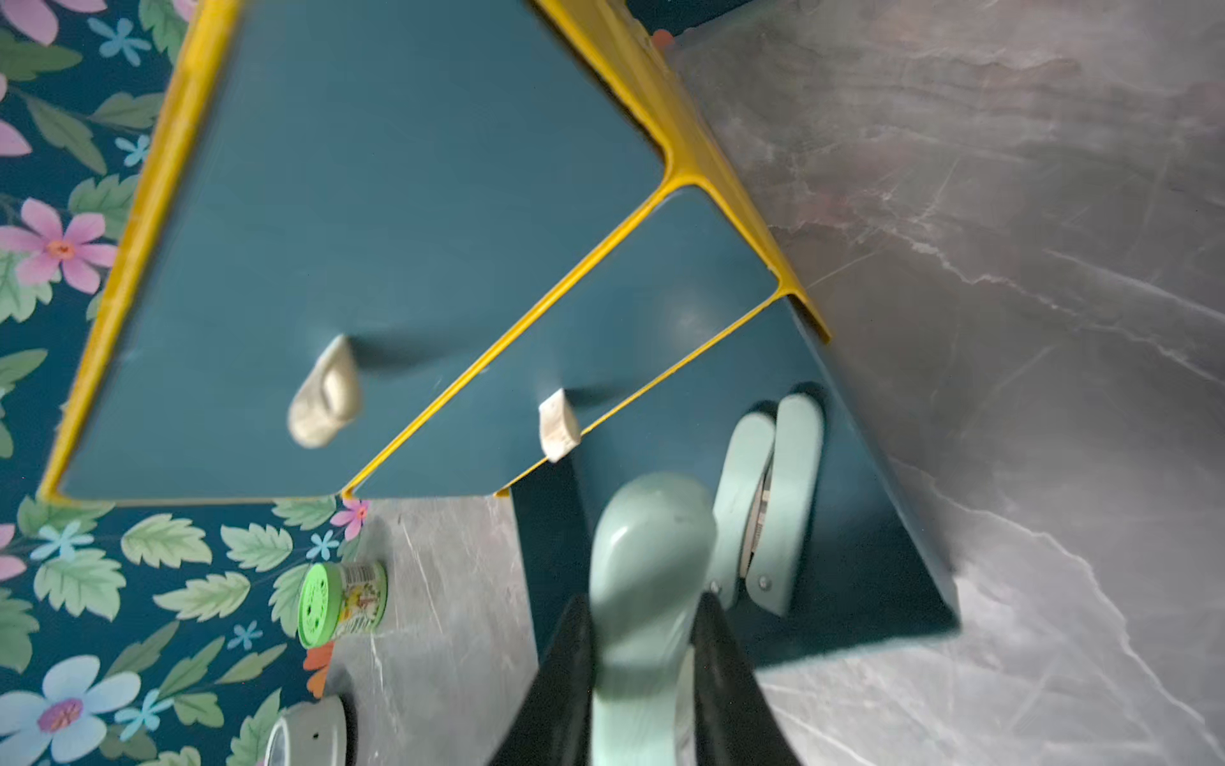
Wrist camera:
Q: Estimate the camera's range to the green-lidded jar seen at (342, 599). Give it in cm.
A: I'd estimate 39.7 cm.
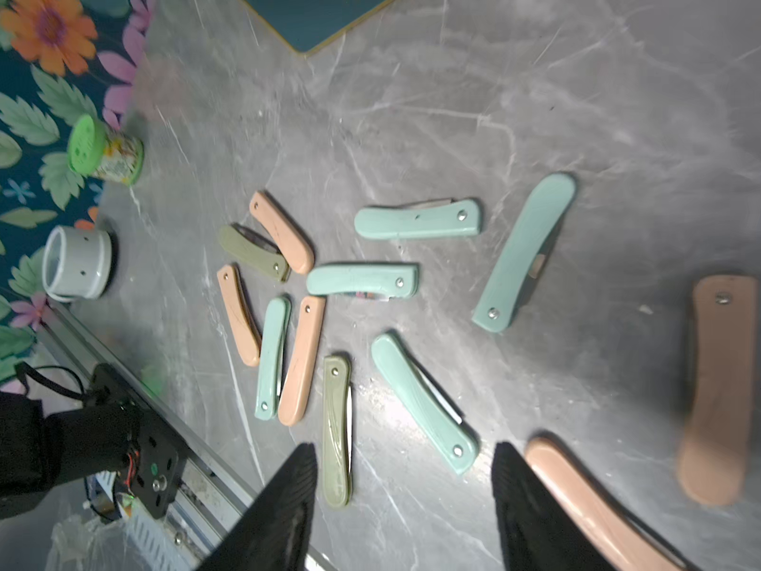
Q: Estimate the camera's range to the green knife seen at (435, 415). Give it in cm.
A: I'd estimate 20.4 cm.
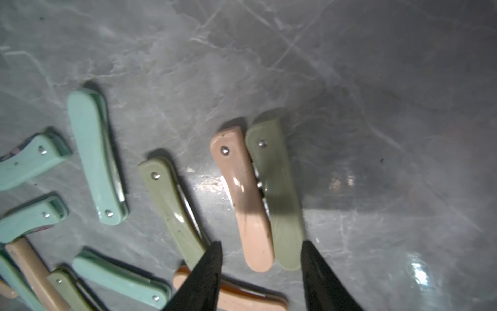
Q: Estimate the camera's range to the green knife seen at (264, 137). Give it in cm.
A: I'd estimate 10.1 cm.
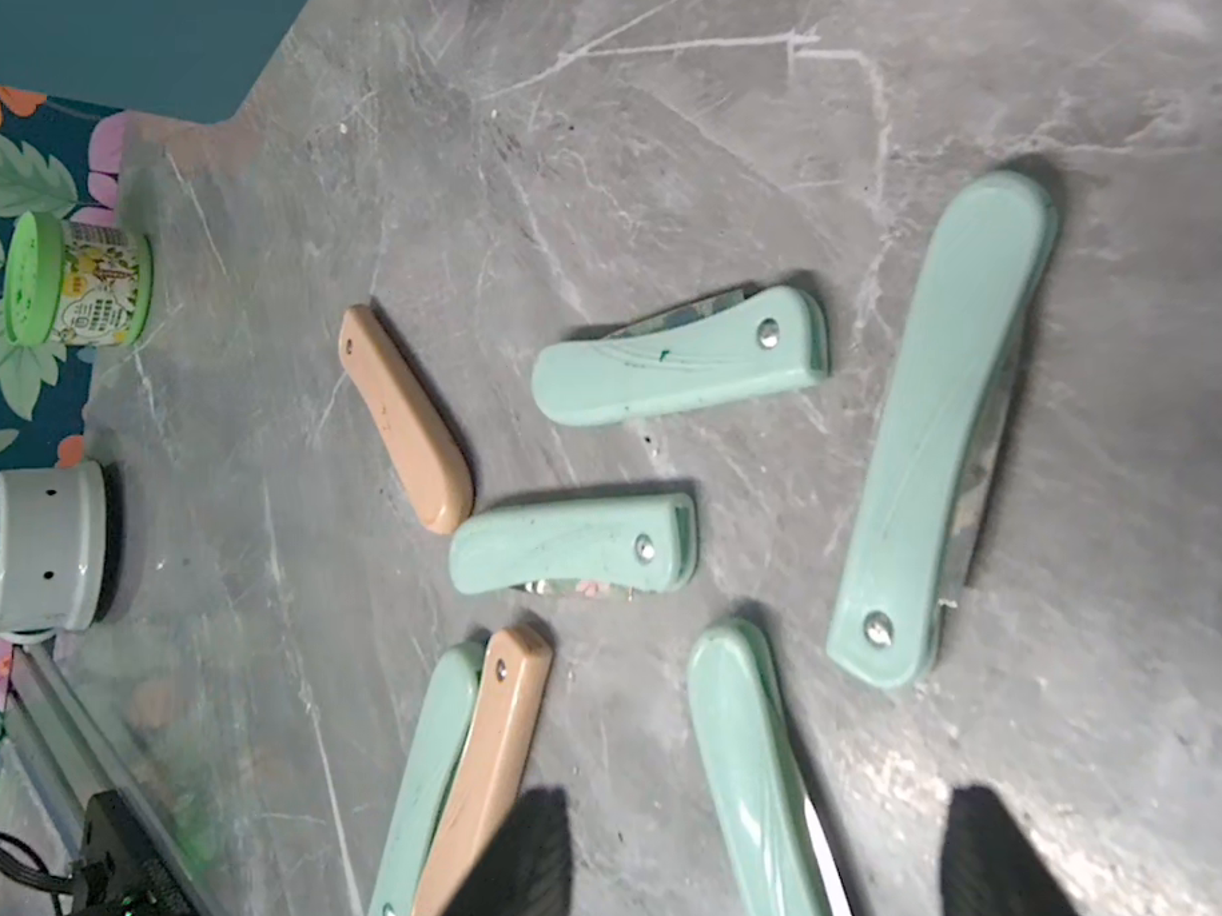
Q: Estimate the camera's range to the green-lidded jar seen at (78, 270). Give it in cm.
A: I'd estimate 47.5 cm.
